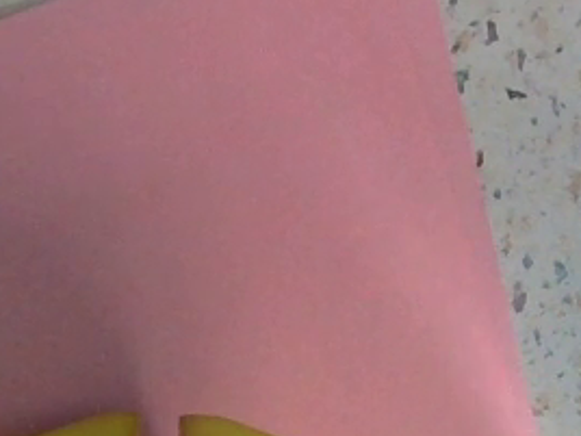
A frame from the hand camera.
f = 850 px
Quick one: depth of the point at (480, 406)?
5.1 in
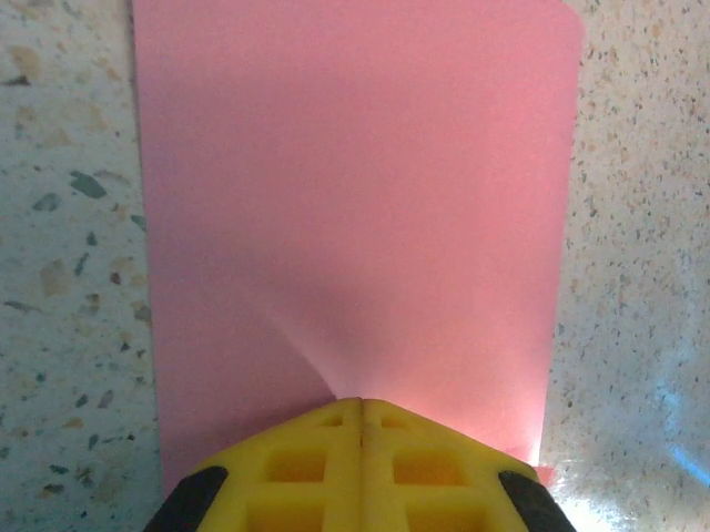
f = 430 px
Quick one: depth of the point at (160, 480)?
3.0 in
